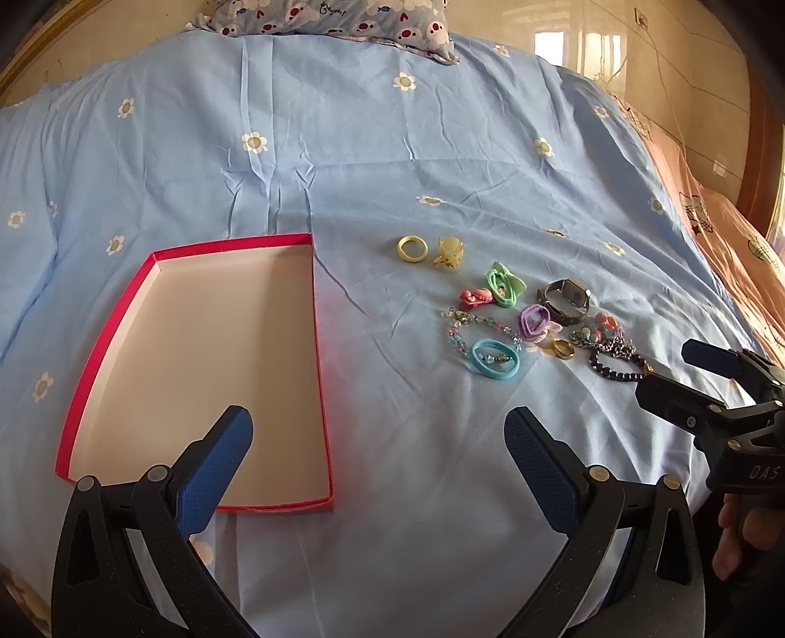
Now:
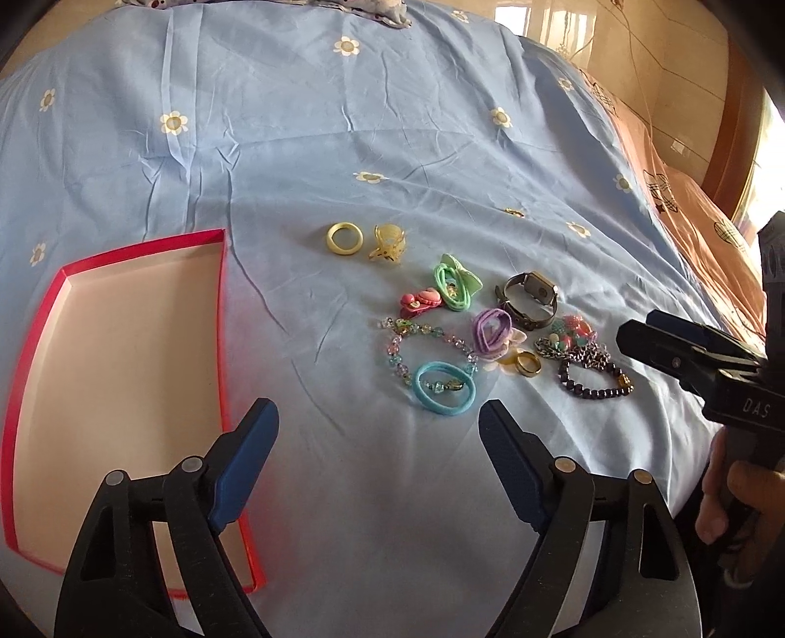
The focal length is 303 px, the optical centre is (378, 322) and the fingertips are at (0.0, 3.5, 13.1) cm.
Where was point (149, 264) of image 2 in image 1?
[241, 257]
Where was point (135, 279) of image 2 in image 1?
[228, 268]
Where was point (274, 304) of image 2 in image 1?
[355, 295]
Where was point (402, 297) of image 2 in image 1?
[461, 293]
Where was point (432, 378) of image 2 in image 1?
[485, 352]
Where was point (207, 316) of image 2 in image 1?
[299, 300]
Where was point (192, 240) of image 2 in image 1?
[282, 241]
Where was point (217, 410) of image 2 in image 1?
[309, 369]
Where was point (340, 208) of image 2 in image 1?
[407, 225]
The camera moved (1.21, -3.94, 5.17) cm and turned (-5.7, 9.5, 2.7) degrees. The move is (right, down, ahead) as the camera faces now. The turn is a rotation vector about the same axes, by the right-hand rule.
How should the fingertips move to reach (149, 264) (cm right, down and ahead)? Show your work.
Match in image 1: (241, 257)
Lens distortion: too large to triangulate
Estimated depth ≈ 23.5 cm
Right of the camera ≈ -22.9 cm
Down from the camera ≈ -5.8 cm
Offset = (right, down, depth) − fingertips = (-22.9, -5.8, 23.5) − (0.0, 3.5, 13.1) = (-22.9, -9.3, 10.4) cm
Is that point where the fingertips would close? no
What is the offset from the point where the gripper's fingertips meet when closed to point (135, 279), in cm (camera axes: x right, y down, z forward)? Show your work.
Match in image 1: (228, 268)
Lens distortion: too large to triangulate
Estimated depth ≈ 22.5 cm
Right of the camera ≈ -23.9 cm
Down from the camera ≈ -4.3 cm
Offset = (right, down, depth) − fingertips = (-23.9, -4.3, 22.5) − (0.0, 3.5, 13.1) = (-23.9, -7.8, 9.4) cm
Is that point where the fingertips would close? no
